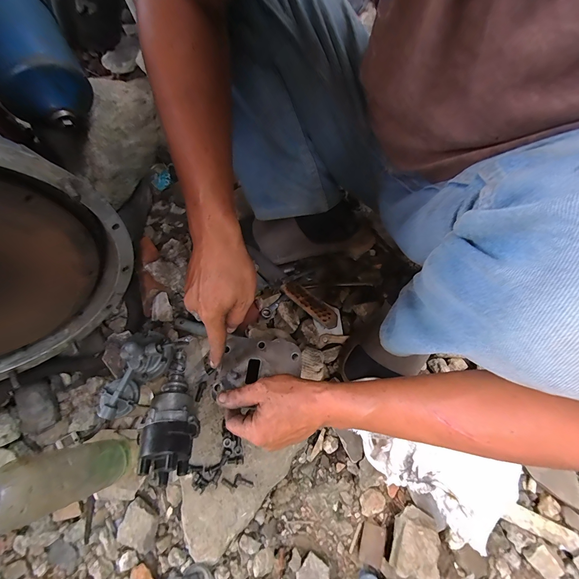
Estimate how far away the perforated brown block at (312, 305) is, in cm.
53.0
